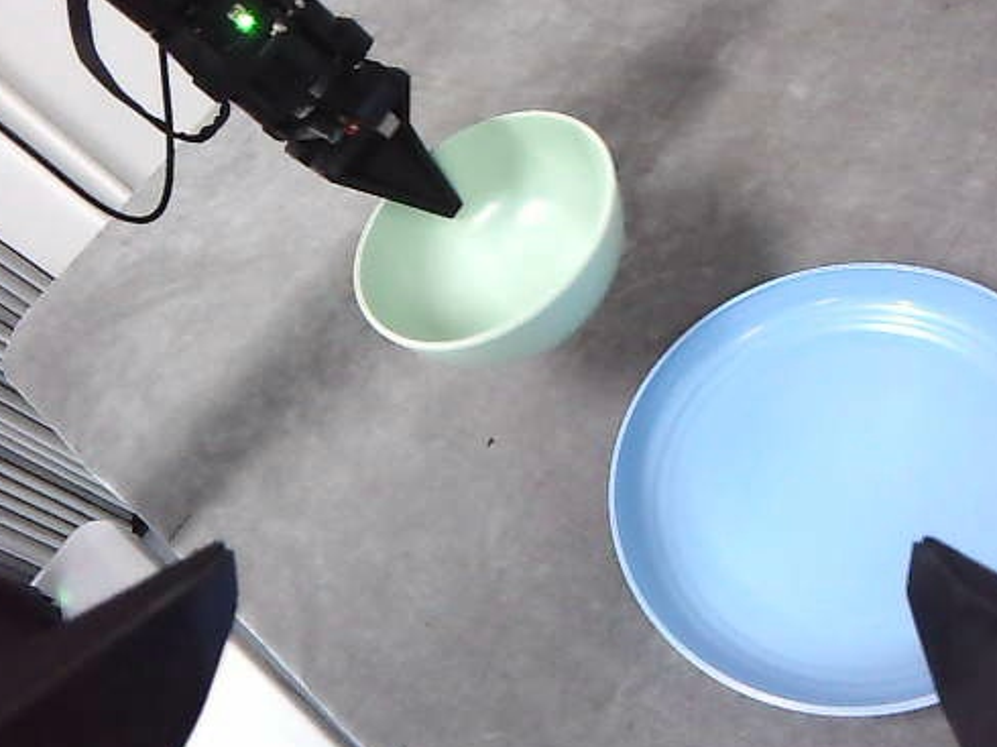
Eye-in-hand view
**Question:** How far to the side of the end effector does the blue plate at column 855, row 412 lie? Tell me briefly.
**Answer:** From here, 125 mm right.

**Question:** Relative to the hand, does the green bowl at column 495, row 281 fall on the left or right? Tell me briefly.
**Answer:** Left, I think.

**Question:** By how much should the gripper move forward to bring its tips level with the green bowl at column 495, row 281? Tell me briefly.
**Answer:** Looks like 341 mm.

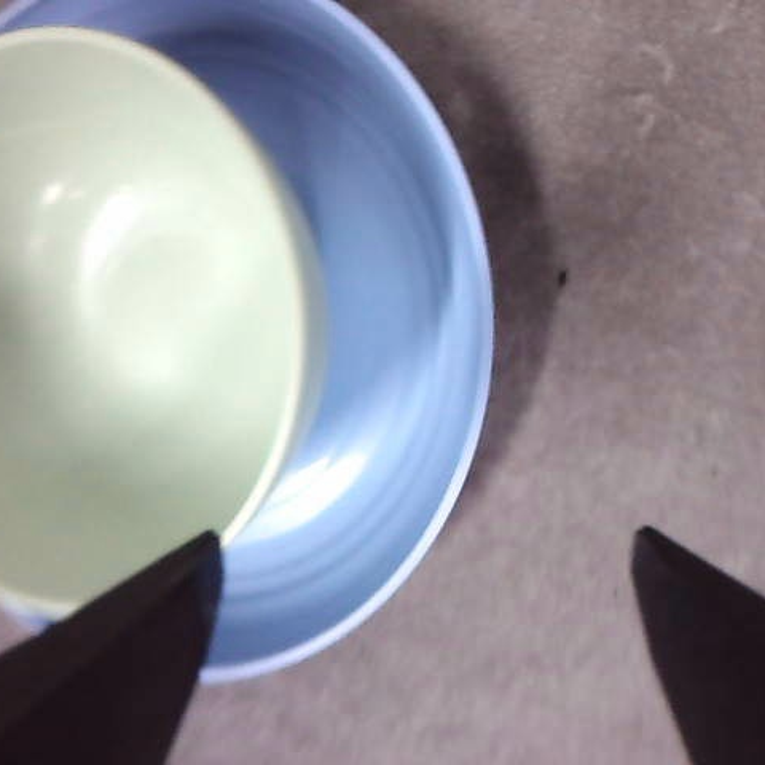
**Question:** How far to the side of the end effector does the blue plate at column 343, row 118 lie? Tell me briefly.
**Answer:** From here, 23 mm left.

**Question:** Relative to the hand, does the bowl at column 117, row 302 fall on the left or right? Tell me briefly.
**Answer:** Left, I think.

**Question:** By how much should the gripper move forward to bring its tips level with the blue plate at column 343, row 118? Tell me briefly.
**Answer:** Looks like 106 mm.

